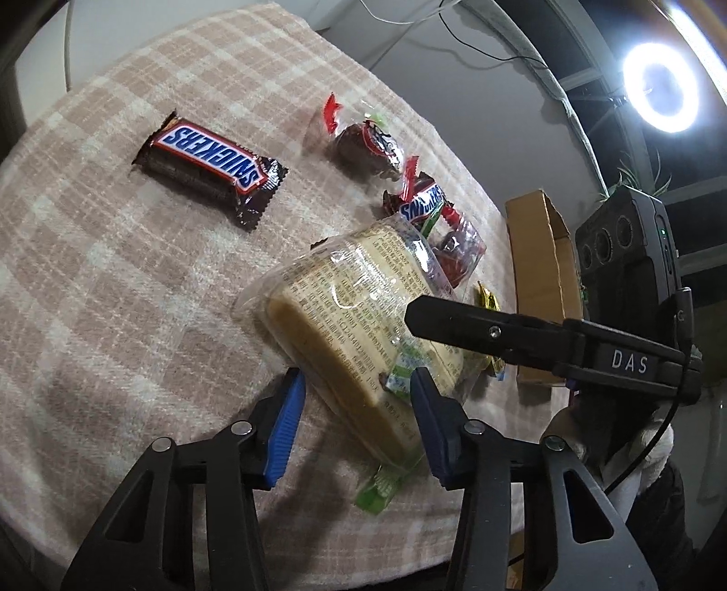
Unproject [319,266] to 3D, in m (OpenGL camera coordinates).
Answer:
(-0.016, 0.015, -0.114)

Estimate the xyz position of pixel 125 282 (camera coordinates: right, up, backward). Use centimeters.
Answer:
(-9.8, 0.8, -8.7)

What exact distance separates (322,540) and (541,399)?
367mm

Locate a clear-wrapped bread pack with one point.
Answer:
[346, 318]

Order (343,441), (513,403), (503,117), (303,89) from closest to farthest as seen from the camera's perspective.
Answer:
(343,441) → (303,89) → (513,403) → (503,117)

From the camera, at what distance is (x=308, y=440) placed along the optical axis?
0.411 feet

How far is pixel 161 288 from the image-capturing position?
0.320 ft

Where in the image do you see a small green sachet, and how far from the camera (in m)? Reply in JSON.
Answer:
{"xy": [377, 489], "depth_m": 0.138}

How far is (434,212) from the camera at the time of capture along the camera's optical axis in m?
0.194

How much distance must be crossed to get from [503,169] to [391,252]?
2.334 ft

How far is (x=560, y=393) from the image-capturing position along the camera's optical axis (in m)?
0.409

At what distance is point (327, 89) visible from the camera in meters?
0.177

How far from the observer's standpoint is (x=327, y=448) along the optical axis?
13.0 centimetres

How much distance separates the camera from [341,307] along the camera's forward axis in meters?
0.115

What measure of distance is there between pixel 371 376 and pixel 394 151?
145mm

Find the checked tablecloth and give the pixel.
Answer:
[114, 296]

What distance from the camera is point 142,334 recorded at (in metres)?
0.089

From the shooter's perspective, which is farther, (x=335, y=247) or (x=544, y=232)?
(x=544, y=232)

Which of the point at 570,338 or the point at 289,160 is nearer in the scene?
the point at 570,338

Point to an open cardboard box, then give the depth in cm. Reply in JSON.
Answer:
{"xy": [541, 273], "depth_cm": 28.0}

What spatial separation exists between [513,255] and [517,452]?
0.319 meters
